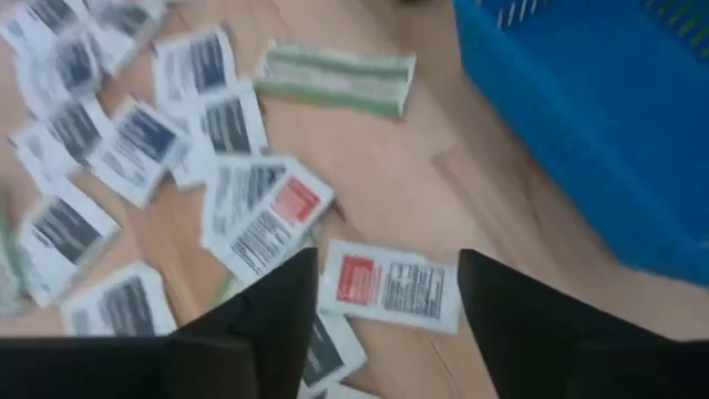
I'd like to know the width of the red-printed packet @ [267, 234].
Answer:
The span of the red-printed packet @ [267, 234] from edge to edge is 1.2 inches.
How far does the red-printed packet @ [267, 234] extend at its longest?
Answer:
Along its longest axis, the red-printed packet @ [267, 234] measures 2.5 inches.
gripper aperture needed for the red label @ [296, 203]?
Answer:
The red label @ [296, 203] measures 0.8 inches across.
